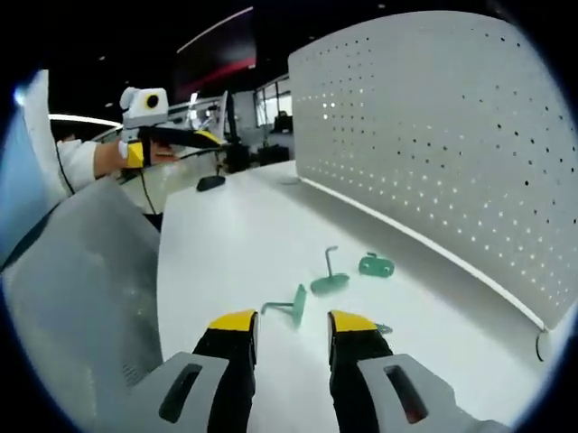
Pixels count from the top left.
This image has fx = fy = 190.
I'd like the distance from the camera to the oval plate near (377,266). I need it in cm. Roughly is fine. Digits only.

21

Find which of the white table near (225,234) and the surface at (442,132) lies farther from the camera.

white table near (225,234)

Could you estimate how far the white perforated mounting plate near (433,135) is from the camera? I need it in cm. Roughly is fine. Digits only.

19

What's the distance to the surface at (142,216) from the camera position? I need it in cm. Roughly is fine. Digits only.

31

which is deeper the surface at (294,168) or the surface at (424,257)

surface at (294,168)

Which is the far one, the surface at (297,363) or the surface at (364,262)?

surface at (364,262)

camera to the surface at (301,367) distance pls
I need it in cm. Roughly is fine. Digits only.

13

